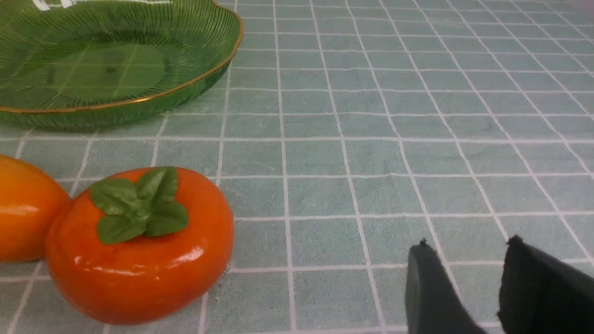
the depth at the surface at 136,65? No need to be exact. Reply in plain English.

The surface at 136,65 appears at a camera distance of 41 centimetres.

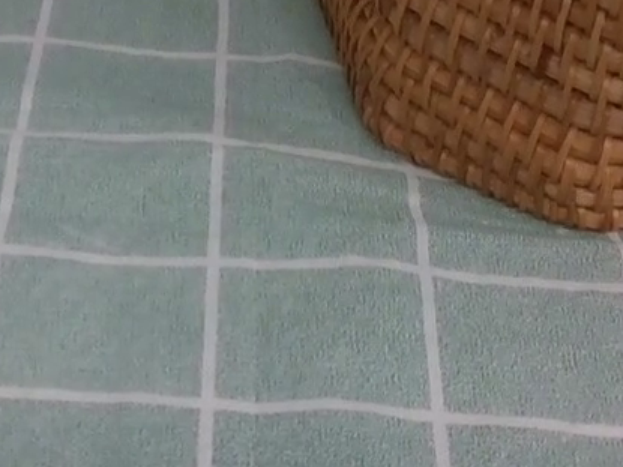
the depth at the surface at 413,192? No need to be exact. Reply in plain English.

The surface at 413,192 appears at a camera distance of 33 centimetres.

